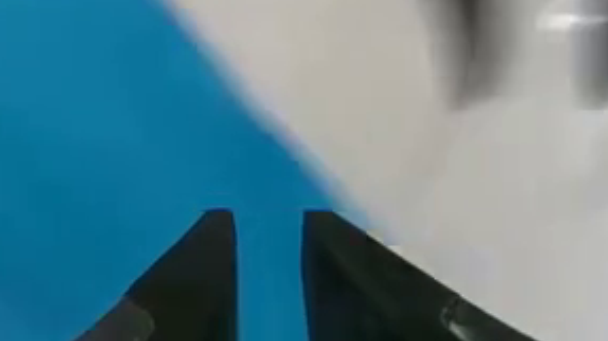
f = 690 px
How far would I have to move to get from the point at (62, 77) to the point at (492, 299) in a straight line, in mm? 207 millimetres.
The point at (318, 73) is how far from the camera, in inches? 13.5 inches.
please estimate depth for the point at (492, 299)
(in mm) 288 millimetres.
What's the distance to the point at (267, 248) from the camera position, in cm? 27.5 centimetres.
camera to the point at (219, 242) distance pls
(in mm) 93 millimetres.
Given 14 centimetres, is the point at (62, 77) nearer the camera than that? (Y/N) N.
